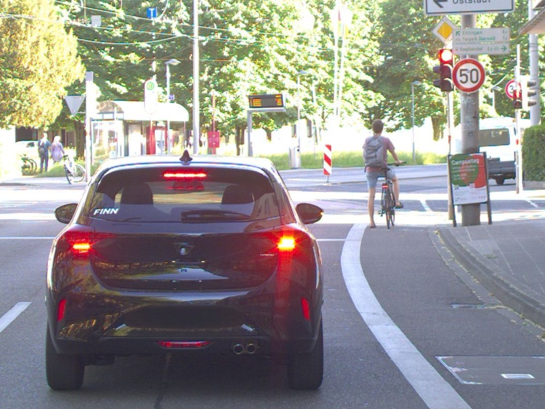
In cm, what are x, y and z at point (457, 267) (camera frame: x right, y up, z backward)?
(230, -77, -2159)

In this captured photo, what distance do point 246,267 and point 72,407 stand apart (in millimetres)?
1333

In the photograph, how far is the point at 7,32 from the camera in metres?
75.8

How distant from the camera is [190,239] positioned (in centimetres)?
992

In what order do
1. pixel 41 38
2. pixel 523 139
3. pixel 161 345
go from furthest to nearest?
pixel 41 38
pixel 523 139
pixel 161 345

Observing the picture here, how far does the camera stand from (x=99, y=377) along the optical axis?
34.2ft

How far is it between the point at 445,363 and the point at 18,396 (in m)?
3.36

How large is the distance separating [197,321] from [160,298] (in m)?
0.26

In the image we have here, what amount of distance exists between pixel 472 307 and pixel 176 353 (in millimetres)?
7610

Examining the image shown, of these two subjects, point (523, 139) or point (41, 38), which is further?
point (41, 38)

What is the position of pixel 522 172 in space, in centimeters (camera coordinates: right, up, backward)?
(823, 104, -5688)

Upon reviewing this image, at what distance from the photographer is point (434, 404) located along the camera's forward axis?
1056 cm

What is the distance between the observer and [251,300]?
9910mm

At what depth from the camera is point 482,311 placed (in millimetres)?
16718

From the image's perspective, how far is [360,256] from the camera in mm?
23213

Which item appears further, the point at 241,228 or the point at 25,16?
the point at 25,16

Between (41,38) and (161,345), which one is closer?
(161,345)

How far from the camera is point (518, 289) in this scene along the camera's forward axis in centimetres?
1738

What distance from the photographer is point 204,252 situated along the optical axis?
32.8ft

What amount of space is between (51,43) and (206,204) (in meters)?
69.8

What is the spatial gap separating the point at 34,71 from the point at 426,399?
66.5 metres

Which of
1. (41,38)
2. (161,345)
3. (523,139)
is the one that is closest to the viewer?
(161,345)

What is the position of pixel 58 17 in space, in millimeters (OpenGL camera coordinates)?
(-9336, 8115, -75608)
